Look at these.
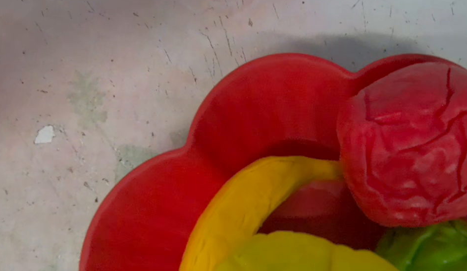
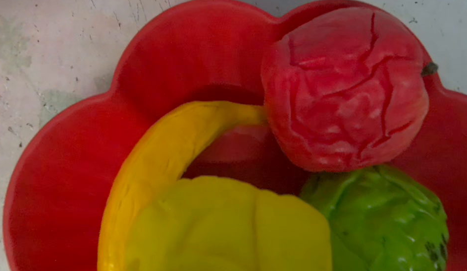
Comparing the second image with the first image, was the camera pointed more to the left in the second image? No
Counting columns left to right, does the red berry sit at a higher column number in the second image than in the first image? No
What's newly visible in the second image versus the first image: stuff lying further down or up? Down
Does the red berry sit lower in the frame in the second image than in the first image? No
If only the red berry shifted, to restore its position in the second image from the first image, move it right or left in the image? Left
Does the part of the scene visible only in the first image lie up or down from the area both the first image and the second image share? Up
